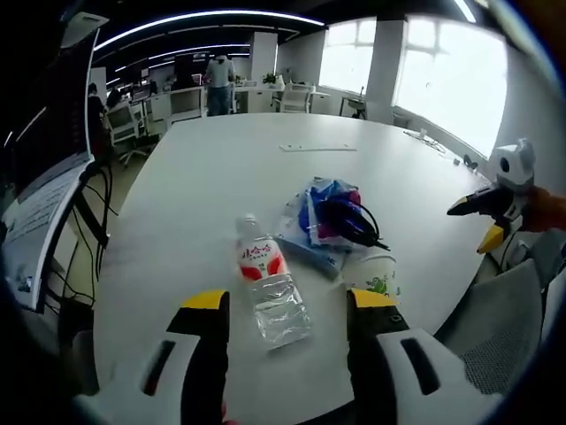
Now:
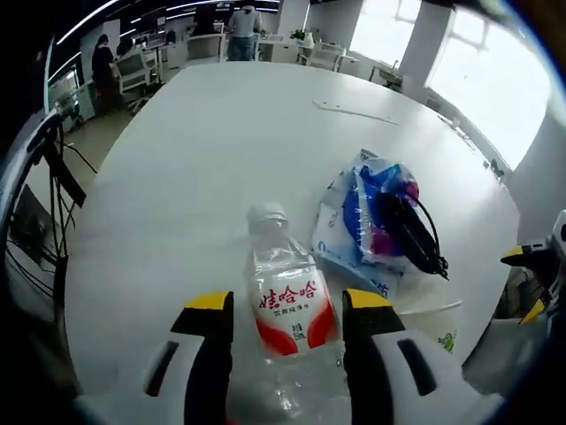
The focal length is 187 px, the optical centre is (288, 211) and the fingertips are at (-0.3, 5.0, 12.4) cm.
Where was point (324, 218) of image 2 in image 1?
[283, 223]
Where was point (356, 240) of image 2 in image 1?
[307, 232]
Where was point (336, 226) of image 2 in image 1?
[292, 226]
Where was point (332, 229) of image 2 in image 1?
[289, 228]
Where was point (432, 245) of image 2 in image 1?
[371, 229]
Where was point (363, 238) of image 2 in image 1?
[311, 231]
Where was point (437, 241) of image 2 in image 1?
[376, 226]
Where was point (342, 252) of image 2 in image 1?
[297, 241]
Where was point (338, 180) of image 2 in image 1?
[294, 199]
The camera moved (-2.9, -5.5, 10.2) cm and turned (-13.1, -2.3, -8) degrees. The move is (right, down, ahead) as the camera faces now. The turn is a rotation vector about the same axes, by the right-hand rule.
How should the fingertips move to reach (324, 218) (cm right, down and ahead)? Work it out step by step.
Match in image 1: (283, 223)
Lens distortion: small
With the camera's turn undone = (283, 223) rotated by (13.1, 2.3, 8) degrees = (292, 180)
Shift in y = 180 - 218 = -38 px
Pixels from centre = 180 - 211 = -31 px
Depth = (focal length * move down - pixels from centre * move ahead) / shift = (187 * (-5.5) - (-31) * 10.2) / (-38) = (-1028.5 - (-316.2)) / (-38) = -712.3 / (-38) = 18.7 cm
Right of the camera = (x - centre x) * depth / focal length = (324 - 288) * 18.7 / 187 = 3.6 cm
Down from the camera = (y - centre y) * depth / focal length = (218 - 211) * 18.7 / 187 = 0.7 cm
Offset = (right, down, depth) - fingertips = (3.6, 0.7, 18.7) - (-0.3, 5.0, 12.4) = (3.9, -4.3, 6.3) cm
Between the fingers? no
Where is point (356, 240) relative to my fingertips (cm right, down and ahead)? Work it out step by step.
Match in image 1: (307, 232)
Lens distortion: small
With the camera's turn undone = (307, 232) rotated by (13.1, 2.3, 8) degrees = (314, 192)
Shift in y = 192 - 240 = -48 px
Pixels from centre = 192 - 211 = -19 px
Depth = (focal length * move down - pixels from centre * move ahead) / shift = (187 * (-5.5) - (-19) * 10.2) / (-48) = (-1028.5 - (-193.8)) / (-48) = -834.7 / (-48) = 17.4 cm
Right of the camera: about 6.7 cm
Down from the camera: about 2.9 cm
Offset = (right, down, depth) - fingertips = (6.7, 2.9, 17.4) - (-0.3, 5.0, 12.4) = (7.0, -2.1, 5.0) cm
Between the fingers? no
